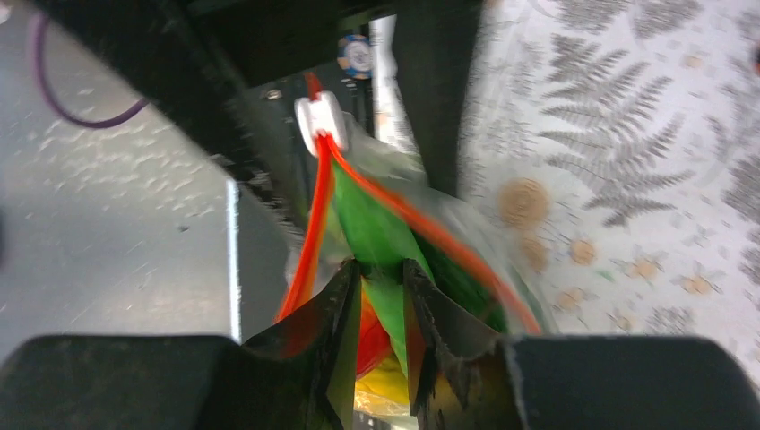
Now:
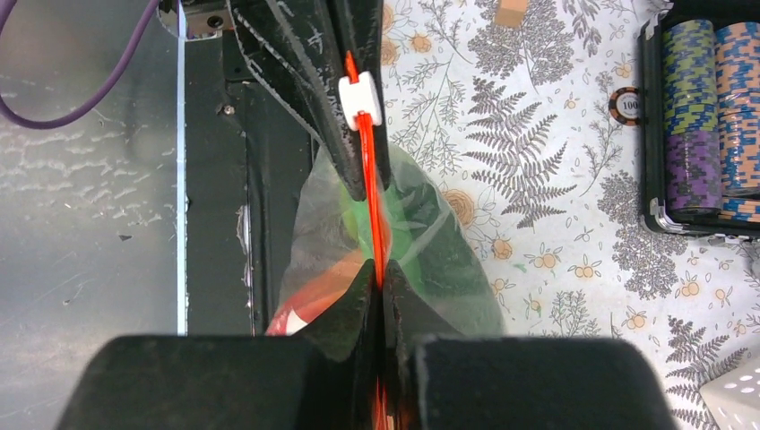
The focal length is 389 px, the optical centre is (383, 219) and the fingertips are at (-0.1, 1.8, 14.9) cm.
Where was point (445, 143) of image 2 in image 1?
[515, 122]
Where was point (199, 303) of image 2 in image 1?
[249, 296]
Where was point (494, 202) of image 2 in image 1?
[575, 193]
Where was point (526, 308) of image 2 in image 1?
[610, 325]
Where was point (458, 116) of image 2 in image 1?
[532, 86]
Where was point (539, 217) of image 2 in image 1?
[635, 213]
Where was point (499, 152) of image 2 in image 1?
[585, 131]
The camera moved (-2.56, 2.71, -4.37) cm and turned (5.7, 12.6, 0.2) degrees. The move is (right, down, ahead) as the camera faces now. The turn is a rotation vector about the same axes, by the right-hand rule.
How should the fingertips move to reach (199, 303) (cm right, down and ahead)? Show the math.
In image 1: (249, 296)
Lens distortion: small
Corrected for the turn = (249, 296) rotated by (-5.7, -12.6, -0.2) degrees = (138, 349)
Parallax in x = 138 − 199 = -61 px
Pixels from centre = 138 − 383 = -245 px
Depth = (focal length × move right − pixels from centre × move ahead) / parallax = (389 × (-2.56) − (-245) × (-4.37)) / (-61) = (-995.84 − 1070.65) / (-61) = -2066.49 / (-61) = 33.9 cm
Right of the camera ≈ -16.2 cm
Down from the camera ≈ 7.4 cm
From the fingertips = (right, down, depth) − fingertips = (-16.2, 7.4, 33.9) − (-0.1, 1.8, 14.9) = (-16.1, 5.6, 19.0) cm
Would the fingertips close on that exact spot? no
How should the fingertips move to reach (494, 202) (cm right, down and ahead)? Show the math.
In image 1: (575, 193)
Lens distortion: small
Corrected for the turn = (575, 193) rotated by (-5.7, -12.6, -0.2) degrees = (477, 232)
Parallax in y = 232 − 202 = 30 px
Pixels from centre = 232 − 219 = 13 px
Depth = (focal length × move down − pixels from centre × move ahead) / parallax = (389 × 2.71 − 13 × (-4.37)) / 30 = (1054.19 − (-56.81)) / 30 = 1111 / 30 = 37.0 cm
Right of the camera = (x − centre x) × depth / focal length = (494 − 383) × 37.0 / 389 = 10.6 cm
Down from the camera = (y − centre y) × depth / focal length = (202 − 219) × 37.0 / 389 = -1.6 cm
From the fingertips = (right, down, depth) − fingertips = (10.6, -1.6, 37.0) − (-0.1, 1.8, 14.9) = (10.7, -3.4, 22.1) cm
Would the fingertips close on that exact spot? no
